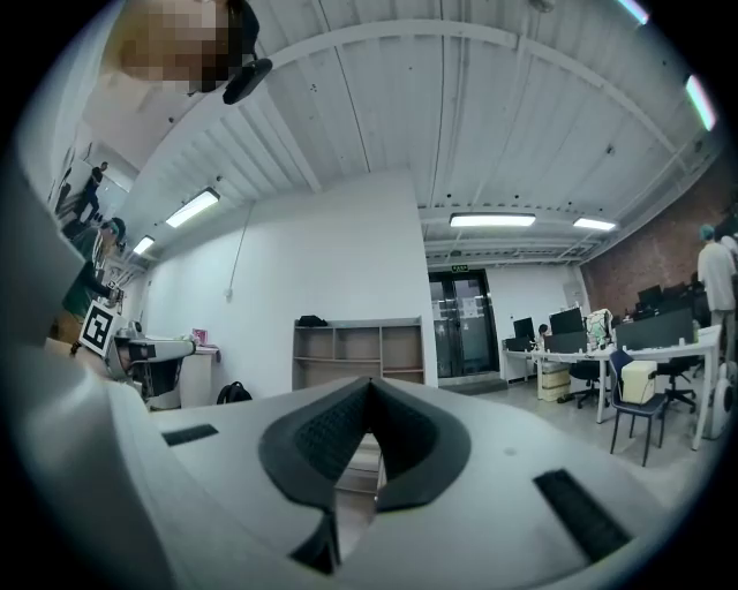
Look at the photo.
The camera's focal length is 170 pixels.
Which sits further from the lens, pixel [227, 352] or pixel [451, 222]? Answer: pixel [451, 222]
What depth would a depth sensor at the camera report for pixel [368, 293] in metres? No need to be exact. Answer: approx. 1.3 m
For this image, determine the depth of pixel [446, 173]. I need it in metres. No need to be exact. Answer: approx. 1.7 m
